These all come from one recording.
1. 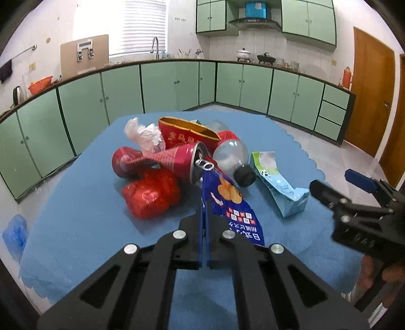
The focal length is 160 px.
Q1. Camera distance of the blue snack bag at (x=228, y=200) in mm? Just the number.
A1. 148

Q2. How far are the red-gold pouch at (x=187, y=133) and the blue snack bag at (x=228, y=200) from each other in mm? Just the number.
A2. 111

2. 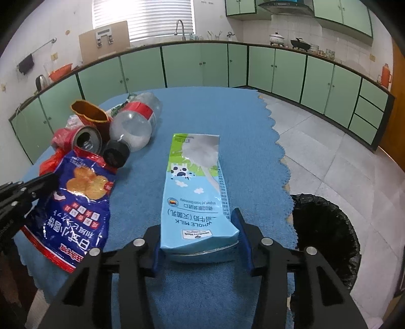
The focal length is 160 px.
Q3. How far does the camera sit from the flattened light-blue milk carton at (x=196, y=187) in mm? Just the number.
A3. 117

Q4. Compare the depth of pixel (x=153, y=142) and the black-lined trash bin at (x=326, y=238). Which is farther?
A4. black-lined trash bin at (x=326, y=238)

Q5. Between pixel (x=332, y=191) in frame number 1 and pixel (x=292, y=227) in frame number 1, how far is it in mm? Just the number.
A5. 105

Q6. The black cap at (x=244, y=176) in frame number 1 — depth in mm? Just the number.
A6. 198

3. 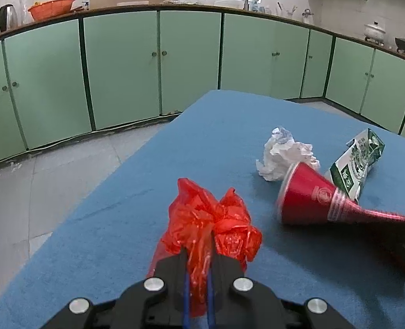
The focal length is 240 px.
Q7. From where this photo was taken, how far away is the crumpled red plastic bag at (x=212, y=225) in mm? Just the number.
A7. 126

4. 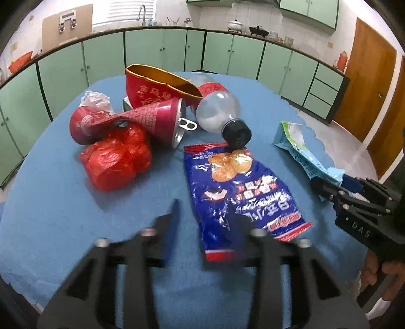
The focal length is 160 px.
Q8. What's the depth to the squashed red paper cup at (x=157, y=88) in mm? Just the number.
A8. 147

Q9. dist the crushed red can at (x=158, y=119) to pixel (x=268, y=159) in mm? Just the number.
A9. 138

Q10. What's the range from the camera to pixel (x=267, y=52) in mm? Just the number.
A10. 1520

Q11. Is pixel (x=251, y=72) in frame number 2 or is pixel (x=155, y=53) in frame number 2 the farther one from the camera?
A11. pixel (x=251, y=72) in frame number 2

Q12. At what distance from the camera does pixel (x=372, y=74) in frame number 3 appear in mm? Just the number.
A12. 1720

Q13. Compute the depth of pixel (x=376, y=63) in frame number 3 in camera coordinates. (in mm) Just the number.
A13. 1641

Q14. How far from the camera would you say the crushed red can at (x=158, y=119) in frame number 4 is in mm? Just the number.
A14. 136

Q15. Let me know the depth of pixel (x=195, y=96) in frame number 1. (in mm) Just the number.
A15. 2123

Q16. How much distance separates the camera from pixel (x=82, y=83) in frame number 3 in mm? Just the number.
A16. 1180

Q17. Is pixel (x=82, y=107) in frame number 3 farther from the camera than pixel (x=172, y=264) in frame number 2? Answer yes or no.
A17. Yes.

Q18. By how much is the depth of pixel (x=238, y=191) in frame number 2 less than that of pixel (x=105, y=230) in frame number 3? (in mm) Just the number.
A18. 44

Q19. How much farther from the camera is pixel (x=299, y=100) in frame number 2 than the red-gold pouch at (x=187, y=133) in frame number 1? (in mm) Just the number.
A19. 1387

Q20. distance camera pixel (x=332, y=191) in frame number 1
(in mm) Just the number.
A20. 89

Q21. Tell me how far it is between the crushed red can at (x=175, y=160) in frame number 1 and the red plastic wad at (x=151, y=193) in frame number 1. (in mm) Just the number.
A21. 47

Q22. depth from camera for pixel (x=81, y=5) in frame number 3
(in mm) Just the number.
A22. 1136

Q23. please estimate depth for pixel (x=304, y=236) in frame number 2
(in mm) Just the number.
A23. 397

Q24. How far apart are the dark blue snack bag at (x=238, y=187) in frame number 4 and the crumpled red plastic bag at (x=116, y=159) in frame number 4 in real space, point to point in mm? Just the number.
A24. 107

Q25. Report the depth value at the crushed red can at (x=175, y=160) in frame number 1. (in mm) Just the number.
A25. 169

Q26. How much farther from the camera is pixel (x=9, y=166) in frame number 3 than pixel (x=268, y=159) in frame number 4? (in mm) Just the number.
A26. 971

